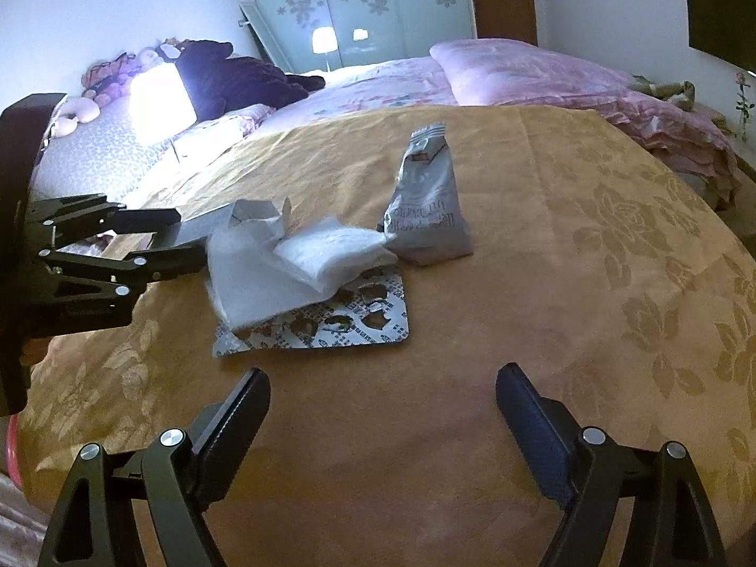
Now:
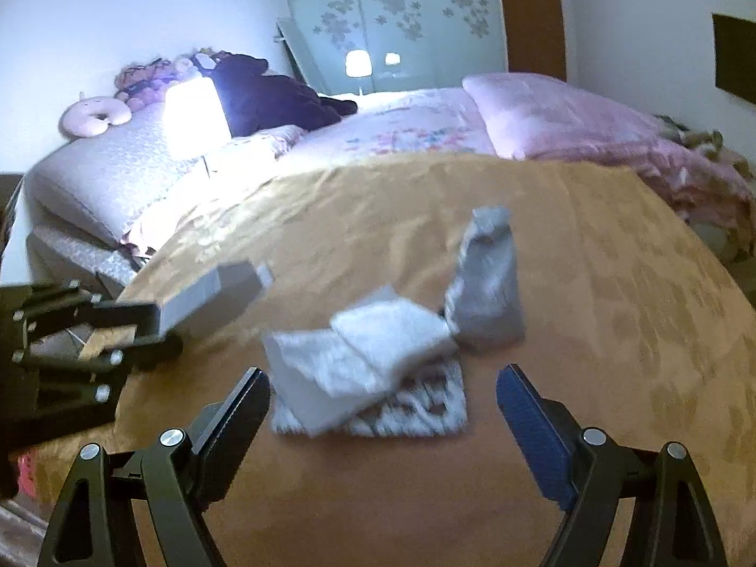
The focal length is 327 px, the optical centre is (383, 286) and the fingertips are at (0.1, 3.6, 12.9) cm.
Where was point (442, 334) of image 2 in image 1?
[378, 244]
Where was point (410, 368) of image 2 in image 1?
[343, 273]
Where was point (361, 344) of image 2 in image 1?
[295, 258]
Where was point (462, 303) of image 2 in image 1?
[399, 215]
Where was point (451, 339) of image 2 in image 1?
[388, 248]
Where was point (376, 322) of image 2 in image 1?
[314, 242]
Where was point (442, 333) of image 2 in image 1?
[377, 243]
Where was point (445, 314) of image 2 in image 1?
[384, 229]
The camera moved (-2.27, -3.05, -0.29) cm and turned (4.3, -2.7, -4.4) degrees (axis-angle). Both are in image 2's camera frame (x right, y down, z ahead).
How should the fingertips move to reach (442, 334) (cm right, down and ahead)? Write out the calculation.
In image 1: (378, 244)
Lens distortion: small
Without the rotation = (378, 244) rotated by (-4.3, 2.7, 4.4) degrees = (396, 269)
Disparity in y = 269 − 334 = -65 px
Pixels from centre = 269 − 286 = -17 px
Depth = (focal length × move down − pixels from centre × move ahead) / disparity = (327 × (-3.05) − (-17) × (-0.29)) / (-65) = (-997.35 − 4.93) / (-65) = -1002.28 / (-65) = 15.4 cm
Right of the camera = (x − centre x) × depth / focal length = (442 − 383) × 15.4 / 327 = 2.8 cm
Down from the camera = (y − centre y) × depth / focal length = (334 − 286) × 15.4 / 327 = 2.3 cm
From the fingertips = (right, down, depth) − fingertips = (2.8, 2.3, 15.4) − (0.1, 3.6, 12.9) = (2.7, -1.3, 2.5) cm
Between the fingers? no
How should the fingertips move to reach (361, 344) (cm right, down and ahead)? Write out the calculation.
In image 1: (295, 258)
Lens distortion: small
Without the rotation = (295, 258) rotated by (-4.3, 2.7, 4.4) degrees = (313, 277)
Disparity in y = 277 − 344 = -67 px
Pixels from centre = 277 − 286 = -9 px
Depth = (focal length × move down − pixels from centre × move ahead) / disparity = (327 × (-3.05) − (-9) × (-0.29)) / (-67) = (-997.35 − 2.61) / (-67) = -999.96 / (-67) = 14.9 cm
Right of the camera = (x − centre x) × depth / focal length = (361 − 383) × 14.9 / 327 = -1.0 cm
Down from the camera = (y − centre y) × depth / focal length = (344 − 286) × 14.9 / 327 = 2.6 cm
From the fingertips = (right, down, depth) − fingertips = (-1.0, 2.6, 14.9) − (0.1, 3.6, 12.9) = (-1.1, -1.0, 2.0) cm
Between the fingers? no
